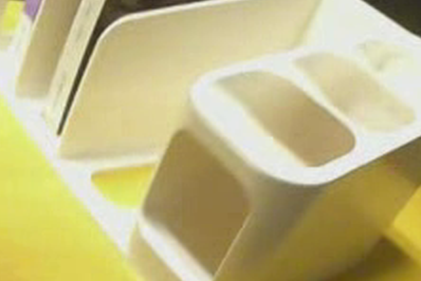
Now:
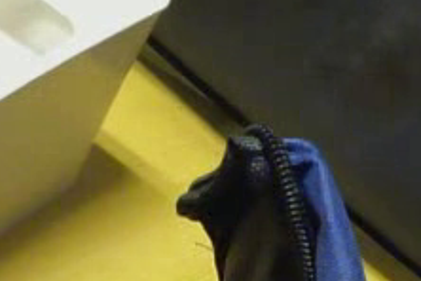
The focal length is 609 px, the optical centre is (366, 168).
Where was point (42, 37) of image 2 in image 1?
[372, 117]
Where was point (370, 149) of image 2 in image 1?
out of view
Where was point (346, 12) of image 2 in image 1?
out of view
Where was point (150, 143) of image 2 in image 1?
out of view
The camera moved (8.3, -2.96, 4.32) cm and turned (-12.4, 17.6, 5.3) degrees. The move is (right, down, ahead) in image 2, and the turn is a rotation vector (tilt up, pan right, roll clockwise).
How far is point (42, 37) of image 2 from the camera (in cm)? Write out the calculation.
Match in image 1: (372, 117)
Lens distortion: too large to triangulate
Estimated depth ≈ 34.7 cm
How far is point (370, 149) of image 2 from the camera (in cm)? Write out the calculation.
Match in image 1: out of view, so can't triangulate
Estimated depth ≈ 56.3 cm
